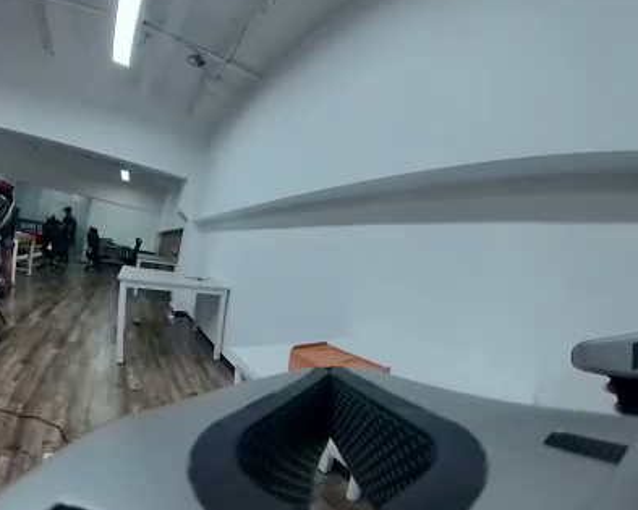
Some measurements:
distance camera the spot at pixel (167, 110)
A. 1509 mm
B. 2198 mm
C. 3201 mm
C. 3201 mm

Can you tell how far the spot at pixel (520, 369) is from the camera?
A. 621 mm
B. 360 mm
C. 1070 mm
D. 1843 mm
A. 621 mm

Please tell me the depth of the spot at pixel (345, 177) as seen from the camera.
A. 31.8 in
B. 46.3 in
B. 46.3 in

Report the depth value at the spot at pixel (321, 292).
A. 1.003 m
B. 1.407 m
B. 1.407 m

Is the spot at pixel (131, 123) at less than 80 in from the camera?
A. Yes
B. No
B. No

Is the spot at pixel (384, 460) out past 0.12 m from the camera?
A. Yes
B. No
B. No

